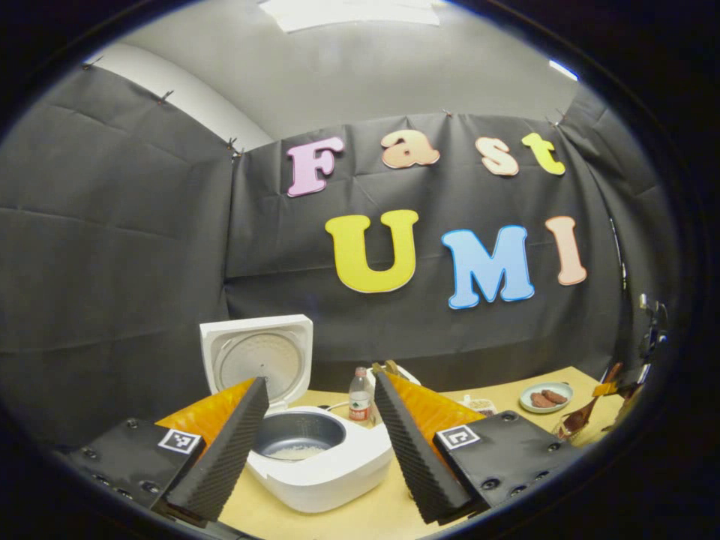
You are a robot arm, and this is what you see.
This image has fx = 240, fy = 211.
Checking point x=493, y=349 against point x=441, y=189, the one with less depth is point x=493, y=349.
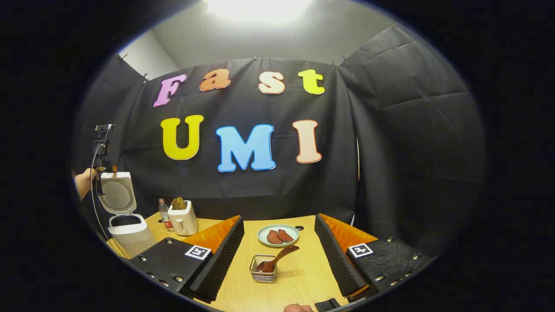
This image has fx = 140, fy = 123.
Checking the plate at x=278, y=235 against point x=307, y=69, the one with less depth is the plate at x=278, y=235.
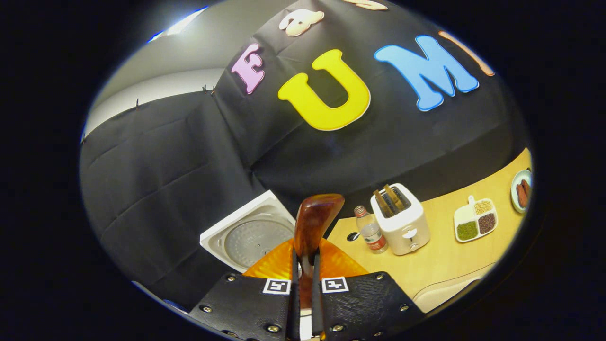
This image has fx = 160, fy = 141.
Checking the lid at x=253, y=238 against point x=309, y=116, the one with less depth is the lid at x=253, y=238.
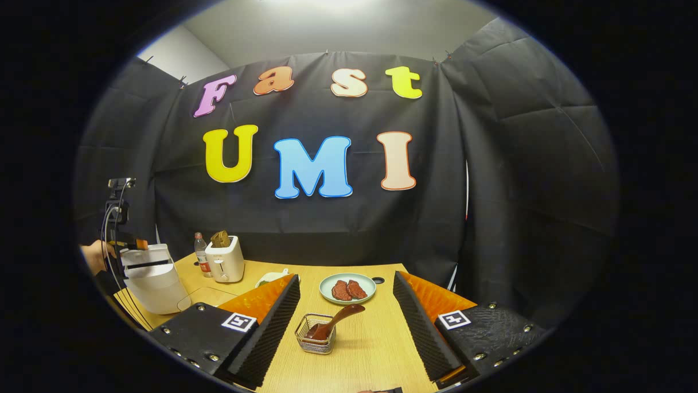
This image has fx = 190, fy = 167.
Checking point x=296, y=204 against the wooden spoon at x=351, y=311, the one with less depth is the wooden spoon at x=351, y=311.
